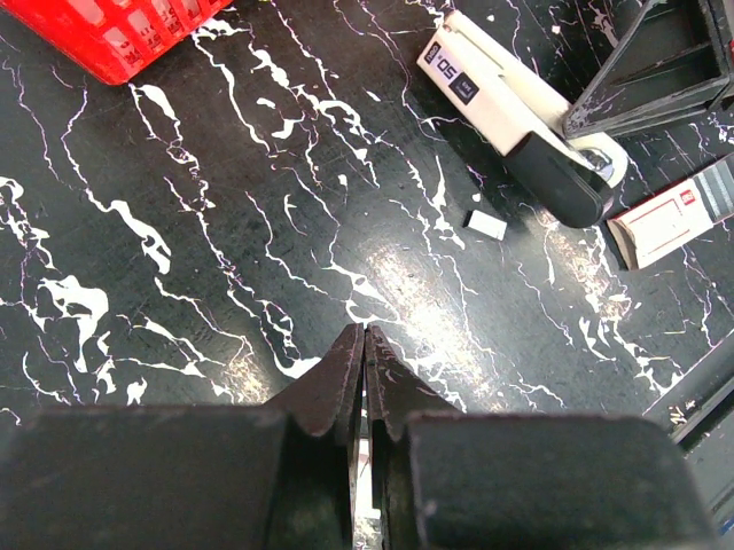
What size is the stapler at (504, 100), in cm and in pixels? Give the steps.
Physical size ≈ 14.4 cm
Endpoints: (435, 33), (610, 204)
Apparent size = sqrt((610 - 435)^2 + (204 - 33)^2) = 245 px
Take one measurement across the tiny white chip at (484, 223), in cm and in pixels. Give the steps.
Physical size ≈ 2.8 cm
Endpoints: (468, 217), (505, 232)
Apparent size = sqrt((505 - 468)^2 + (232 - 217)^2) = 40 px
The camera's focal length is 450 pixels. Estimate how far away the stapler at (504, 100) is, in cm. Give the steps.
Depth = focal length * physical size / apparent size = 450 * 14.4 / 245 = 26.4 cm
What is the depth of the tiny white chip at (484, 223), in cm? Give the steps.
Depth = focal length * physical size / apparent size = 450 * 2.8 / 40 = 31.5 cm
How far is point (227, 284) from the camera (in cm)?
27.5
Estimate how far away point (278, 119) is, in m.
0.282
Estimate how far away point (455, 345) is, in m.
0.296
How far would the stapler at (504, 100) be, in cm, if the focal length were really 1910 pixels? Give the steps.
Depth = focal length * physical size / apparent size = 1910 * 14.4 / 245 = 112.3 cm
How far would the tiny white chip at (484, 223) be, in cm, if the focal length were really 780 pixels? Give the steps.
Depth = focal length * physical size / apparent size = 780 * 2.8 / 40 = 54.6 cm
